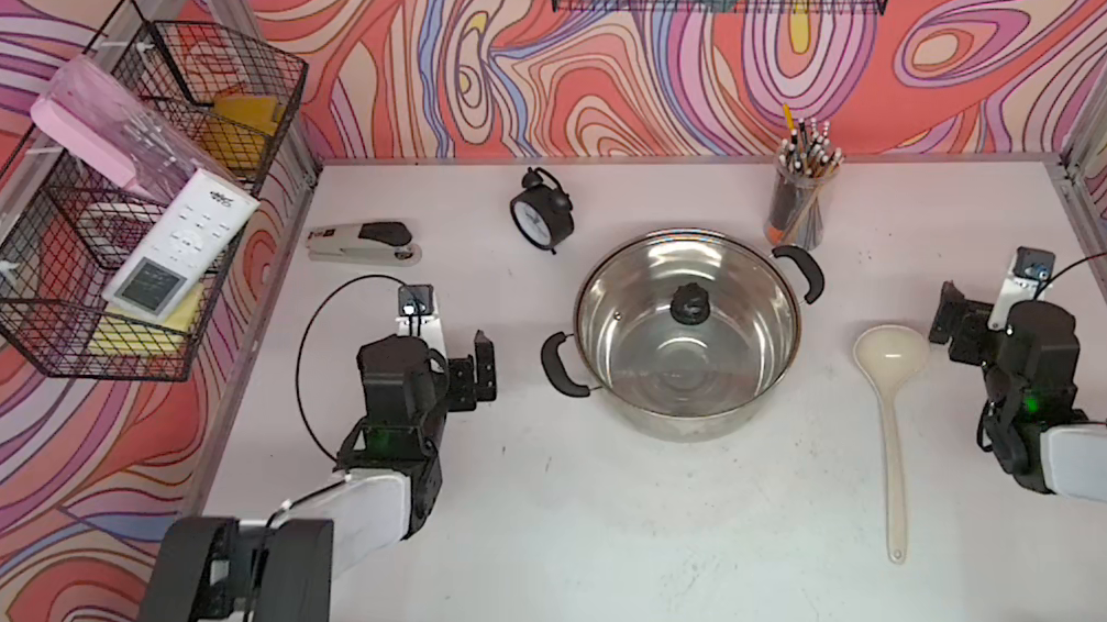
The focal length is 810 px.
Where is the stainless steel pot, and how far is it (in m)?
(684, 337), 1.032 m
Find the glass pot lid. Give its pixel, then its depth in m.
(687, 321), 0.884 m
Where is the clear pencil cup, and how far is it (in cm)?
(808, 154), 100.6 cm
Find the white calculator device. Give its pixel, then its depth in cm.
(189, 236), 69.6 cm
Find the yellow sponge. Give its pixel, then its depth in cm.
(241, 126), 79.0 cm
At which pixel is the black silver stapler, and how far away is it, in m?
(364, 241), 1.076 m
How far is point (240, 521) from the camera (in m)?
0.492
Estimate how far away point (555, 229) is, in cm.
107.0
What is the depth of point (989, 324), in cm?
84.4
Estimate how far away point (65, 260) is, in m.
0.719
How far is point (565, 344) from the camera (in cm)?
89.4
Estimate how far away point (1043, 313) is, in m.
0.744
